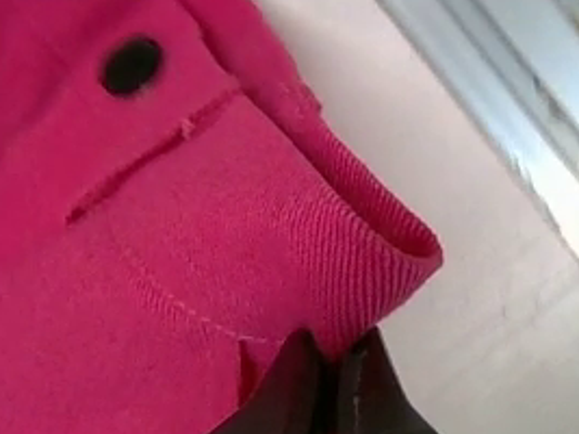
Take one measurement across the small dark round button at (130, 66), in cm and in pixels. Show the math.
Actual size ≈ 2.1 cm
Opposite edges: (107, 90), (154, 42)
Size in the image = √((154 − 107)² + (90 − 42)²) = 67 px
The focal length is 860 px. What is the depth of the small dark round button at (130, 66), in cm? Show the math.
Distance from the camera = focal length × actual size / size in the image = 860 × 2.1 / 67 = 27.0 cm
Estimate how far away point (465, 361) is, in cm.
31.0
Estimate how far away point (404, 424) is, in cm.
9.8
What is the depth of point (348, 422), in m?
0.100
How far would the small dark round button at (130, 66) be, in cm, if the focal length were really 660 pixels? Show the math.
Distance from the camera = focal length × actual size / size in the image = 660 × 2.1 / 67 = 20.7 cm
